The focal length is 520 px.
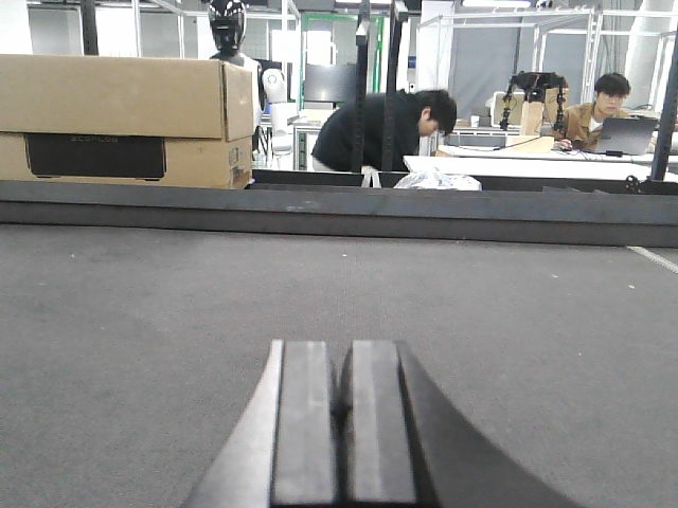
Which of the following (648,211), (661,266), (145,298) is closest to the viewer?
(145,298)

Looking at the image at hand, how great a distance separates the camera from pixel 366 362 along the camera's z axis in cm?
10.3

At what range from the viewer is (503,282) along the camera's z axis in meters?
0.701

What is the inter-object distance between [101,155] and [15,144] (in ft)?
0.492

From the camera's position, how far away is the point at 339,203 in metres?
0.892

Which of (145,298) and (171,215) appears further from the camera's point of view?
(171,215)

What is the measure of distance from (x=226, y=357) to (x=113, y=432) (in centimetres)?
12.8

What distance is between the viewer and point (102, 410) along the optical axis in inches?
16.14

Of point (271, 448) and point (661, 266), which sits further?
point (661, 266)

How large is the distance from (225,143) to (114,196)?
21.2cm

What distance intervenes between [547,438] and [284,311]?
0.306 metres

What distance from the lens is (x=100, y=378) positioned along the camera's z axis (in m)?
0.455

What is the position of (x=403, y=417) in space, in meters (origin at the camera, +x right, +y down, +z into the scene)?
(0.011, 0.031, 0.090)

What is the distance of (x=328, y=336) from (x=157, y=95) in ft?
1.898

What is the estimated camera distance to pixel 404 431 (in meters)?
0.087

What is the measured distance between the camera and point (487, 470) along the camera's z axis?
0.075 meters

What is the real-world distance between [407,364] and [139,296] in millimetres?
584

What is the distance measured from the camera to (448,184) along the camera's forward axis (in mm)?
1605

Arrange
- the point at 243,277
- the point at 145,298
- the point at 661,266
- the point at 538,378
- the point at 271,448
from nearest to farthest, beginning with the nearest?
1. the point at 271,448
2. the point at 538,378
3. the point at 145,298
4. the point at 243,277
5. the point at 661,266

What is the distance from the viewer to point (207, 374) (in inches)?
18.31

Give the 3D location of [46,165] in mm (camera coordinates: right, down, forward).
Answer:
(-519, -131, 940)

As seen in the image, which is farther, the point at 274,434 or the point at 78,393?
the point at 78,393

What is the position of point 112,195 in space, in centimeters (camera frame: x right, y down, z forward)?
(-39.3, -7.7, 91.9)
